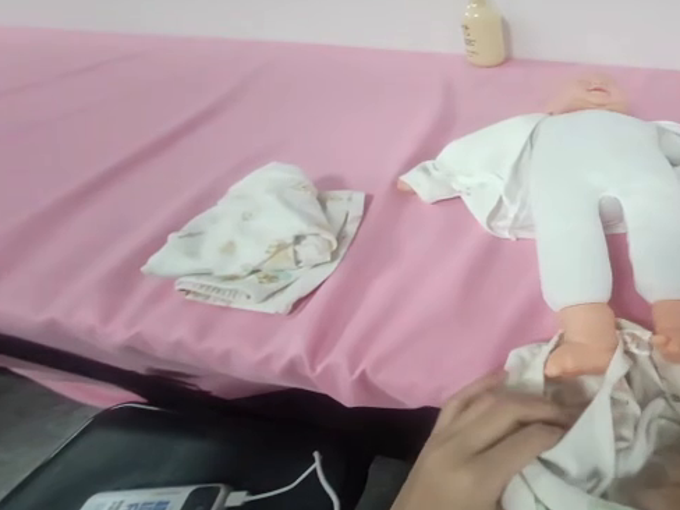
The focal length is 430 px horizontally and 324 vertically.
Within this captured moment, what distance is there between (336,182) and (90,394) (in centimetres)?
91.0

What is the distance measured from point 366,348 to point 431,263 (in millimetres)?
111

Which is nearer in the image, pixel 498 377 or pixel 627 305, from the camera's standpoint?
pixel 498 377

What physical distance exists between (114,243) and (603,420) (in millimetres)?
543

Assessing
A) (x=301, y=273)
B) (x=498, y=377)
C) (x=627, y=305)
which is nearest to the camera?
(x=498, y=377)

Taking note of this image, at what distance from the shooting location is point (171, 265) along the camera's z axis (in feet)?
1.616

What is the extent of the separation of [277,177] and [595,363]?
0.403 metres

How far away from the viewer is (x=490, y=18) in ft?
2.295

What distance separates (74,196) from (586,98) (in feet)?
2.072

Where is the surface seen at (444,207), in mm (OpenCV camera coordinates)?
(101, -65, 500)

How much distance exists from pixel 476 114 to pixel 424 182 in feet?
0.798

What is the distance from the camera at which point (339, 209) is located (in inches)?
20.36

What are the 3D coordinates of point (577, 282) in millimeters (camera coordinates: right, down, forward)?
(169, 36, 315)

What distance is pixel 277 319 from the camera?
1.487ft

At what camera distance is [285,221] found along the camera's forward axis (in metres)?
0.477

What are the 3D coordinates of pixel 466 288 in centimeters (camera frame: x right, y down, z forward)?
(10.3, 4.4, 40.7)

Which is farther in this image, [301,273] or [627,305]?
[301,273]

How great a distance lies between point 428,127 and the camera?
0.647 meters

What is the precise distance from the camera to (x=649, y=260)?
0.989 ft

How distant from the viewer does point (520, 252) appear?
416 millimetres

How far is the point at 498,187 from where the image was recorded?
45.8cm

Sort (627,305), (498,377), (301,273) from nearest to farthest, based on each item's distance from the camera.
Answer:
1. (498,377)
2. (627,305)
3. (301,273)
